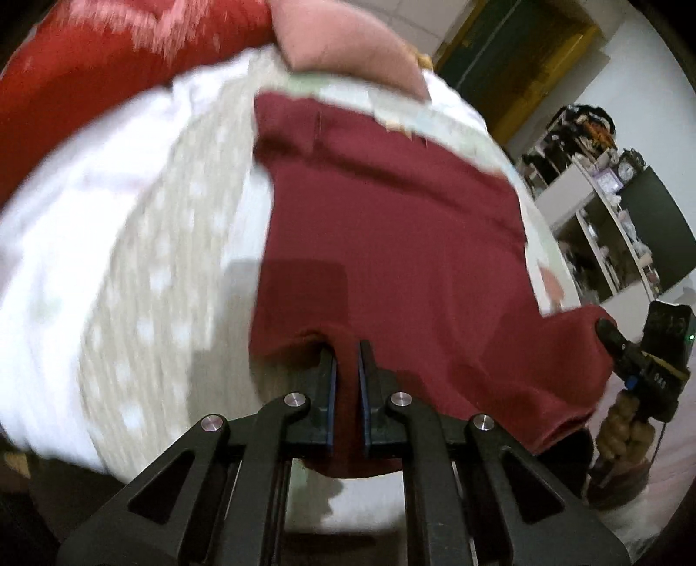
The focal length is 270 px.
Need the closer of the spot at pixel 503,309 and the spot at pixel 457,141 to the camera.
Answer:
It's the spot at pixel 503,309.
So which is further, the spot at pixel 322,501 or the spot at pixel 406,182?
Answer:
I'd go with the spot at pixel 406,182.
Tell me how far into the scene the spot at pixel 173,126 sits, measured from the camera.
Answer:
23.4 cm from the camera.
How far is the spot at pixel 498,192 from me, looking through this camera?
Answer:
Maybe 37.9 cm.
Judging from the image, how far is the spot at pixel 503,309 from the spot at pixel 498,192?
Answer:
About 23.3 cm.
How far is the spot at pixel 173,126 to the spot at pixel 406,182?
Answer:
Straight line: 29.7 cm.
What is the Euclidean distance between the spot at pixel 322,501 and the spot at pixel 457,141?
Answer:
Looks like 64.2 cm.
